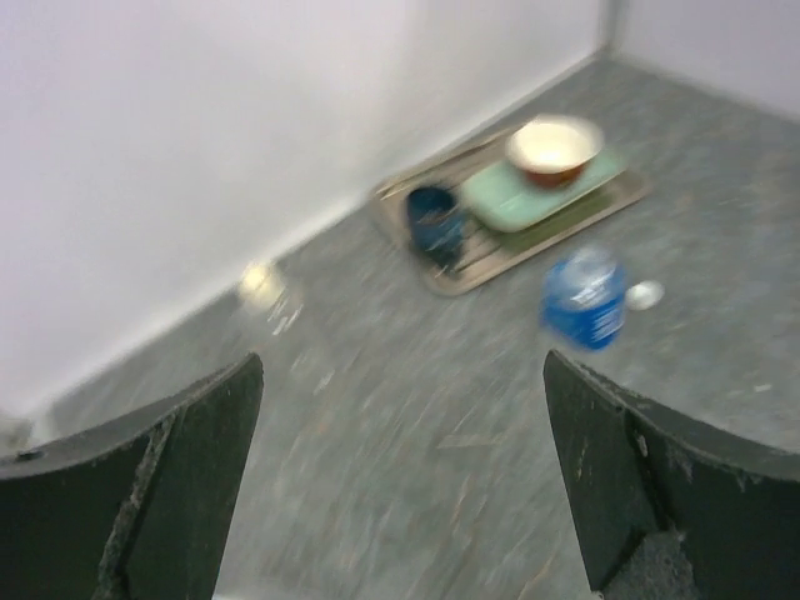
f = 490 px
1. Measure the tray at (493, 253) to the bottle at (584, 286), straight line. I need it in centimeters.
The vector from the tray at (493, 253) to the bottle at (584, 286) has a length of 28.7cm.
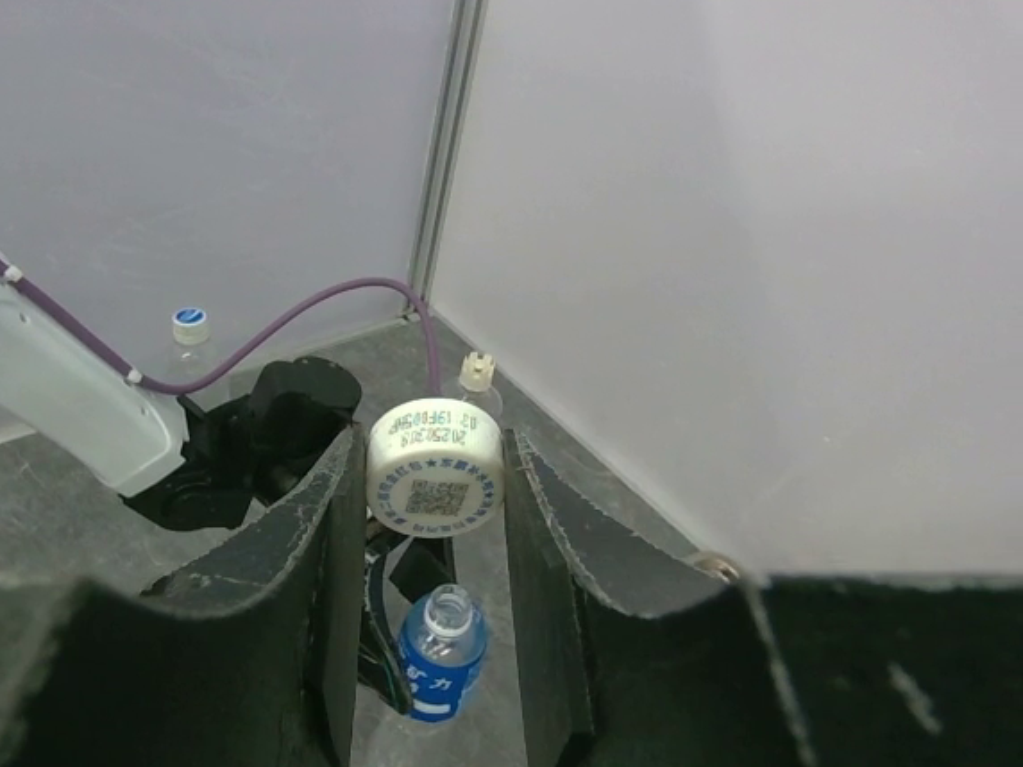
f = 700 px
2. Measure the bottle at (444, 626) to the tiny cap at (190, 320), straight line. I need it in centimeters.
The vector from the bottle at (444, 626) to the tiny cap at (190, 320) has a length of 35.9cm.
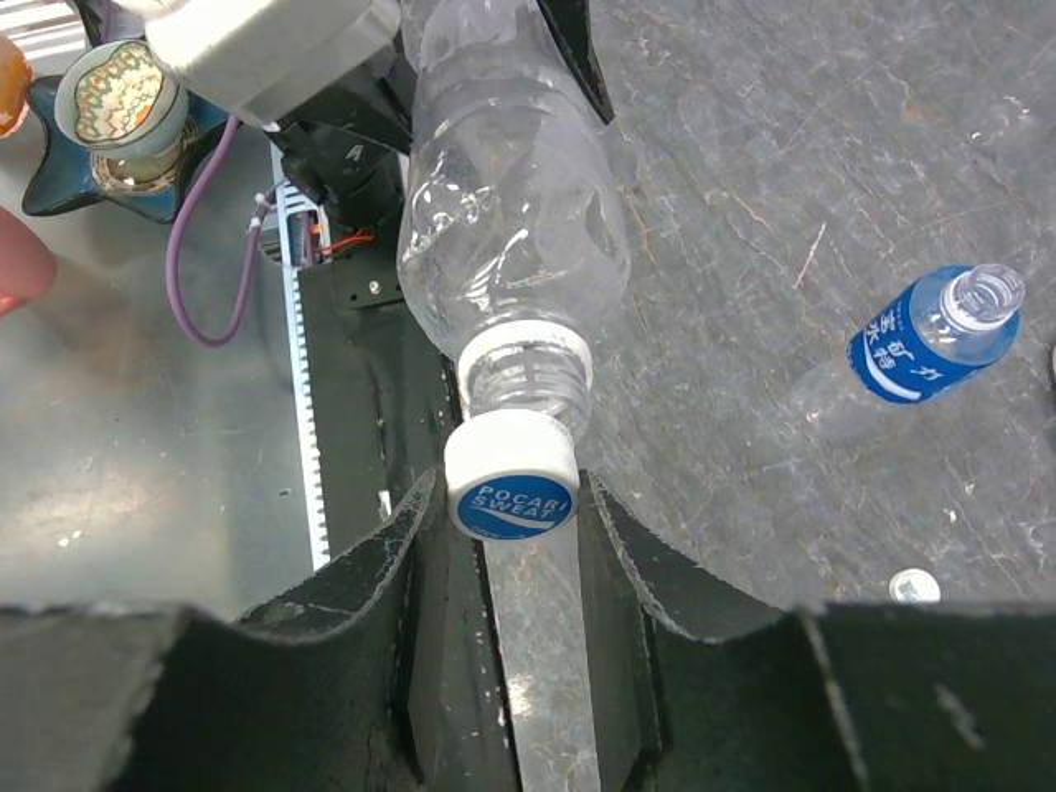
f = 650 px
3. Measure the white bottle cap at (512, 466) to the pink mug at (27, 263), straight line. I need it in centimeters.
The vector from the white bottle cap at (512, 466) to the pink mug at (27, 263) has a length of 61.6cm.
